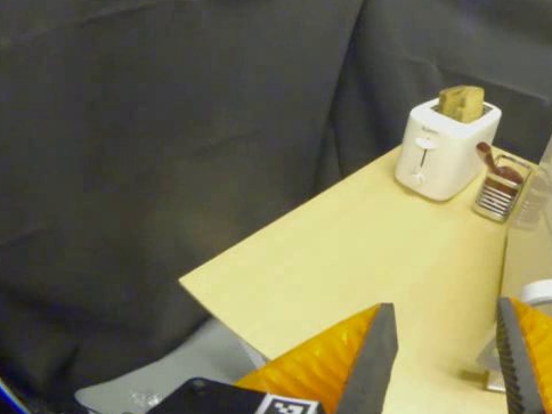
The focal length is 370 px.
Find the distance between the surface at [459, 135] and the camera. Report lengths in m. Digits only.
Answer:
0.557
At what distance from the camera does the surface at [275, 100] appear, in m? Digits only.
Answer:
0.924
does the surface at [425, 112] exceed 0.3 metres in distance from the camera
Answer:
yes
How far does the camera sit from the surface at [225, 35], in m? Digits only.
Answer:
0.715
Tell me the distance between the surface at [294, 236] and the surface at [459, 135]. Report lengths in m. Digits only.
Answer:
0.345
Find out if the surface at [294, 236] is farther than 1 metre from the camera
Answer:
no
